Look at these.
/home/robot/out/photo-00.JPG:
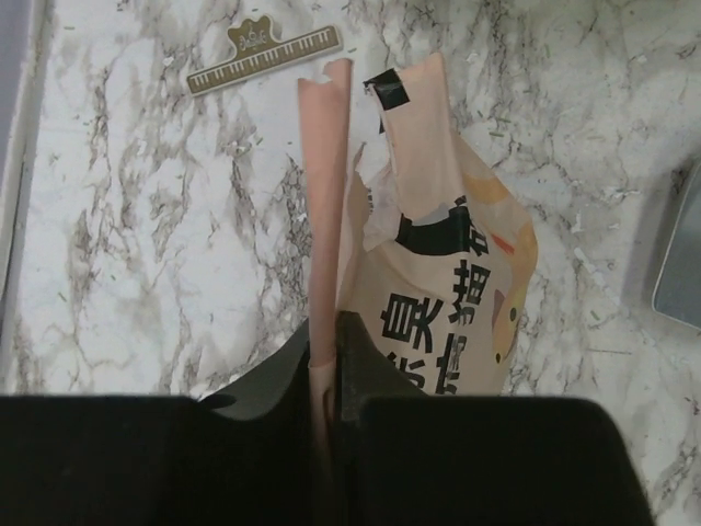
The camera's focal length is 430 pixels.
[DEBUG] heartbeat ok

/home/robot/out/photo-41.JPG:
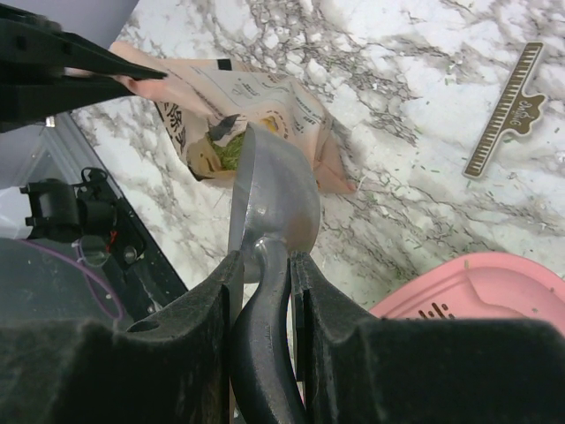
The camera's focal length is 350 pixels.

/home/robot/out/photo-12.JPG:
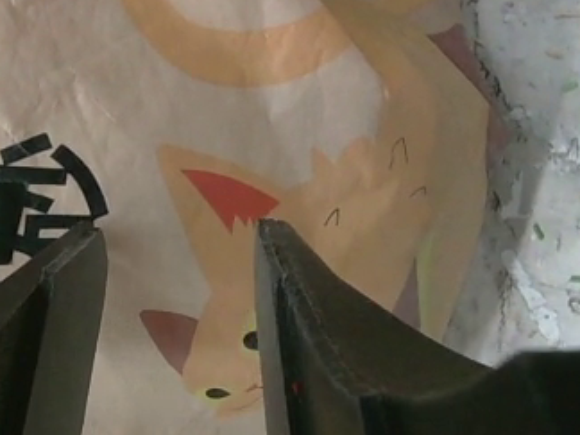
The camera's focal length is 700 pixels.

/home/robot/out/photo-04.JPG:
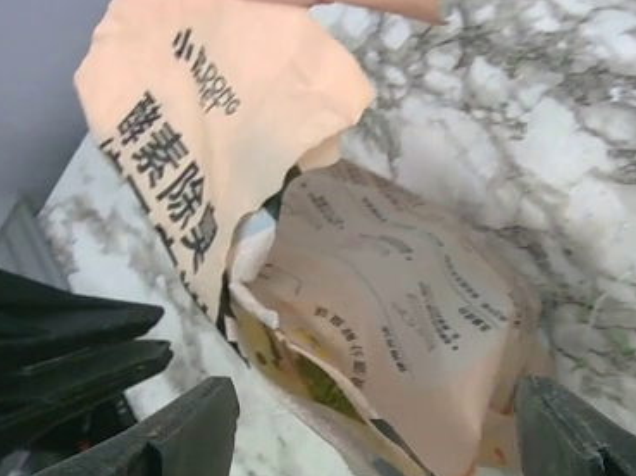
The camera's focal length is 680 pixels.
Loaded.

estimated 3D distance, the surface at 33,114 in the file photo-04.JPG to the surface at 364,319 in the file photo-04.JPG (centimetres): 60
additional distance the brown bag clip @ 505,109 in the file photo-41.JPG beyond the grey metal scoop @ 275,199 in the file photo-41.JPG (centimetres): 20
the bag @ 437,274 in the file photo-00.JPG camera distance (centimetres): 18
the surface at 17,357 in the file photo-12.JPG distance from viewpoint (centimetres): 8
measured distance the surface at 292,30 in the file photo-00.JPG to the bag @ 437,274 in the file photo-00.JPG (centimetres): 31
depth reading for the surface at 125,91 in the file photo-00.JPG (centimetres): 42
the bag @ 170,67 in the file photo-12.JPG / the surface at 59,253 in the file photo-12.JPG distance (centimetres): 5
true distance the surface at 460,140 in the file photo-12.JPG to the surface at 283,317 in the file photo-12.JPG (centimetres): 12
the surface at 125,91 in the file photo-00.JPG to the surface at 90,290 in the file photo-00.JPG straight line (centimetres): 20
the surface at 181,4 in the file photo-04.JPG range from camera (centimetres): 30
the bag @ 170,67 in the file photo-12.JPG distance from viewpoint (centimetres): 14
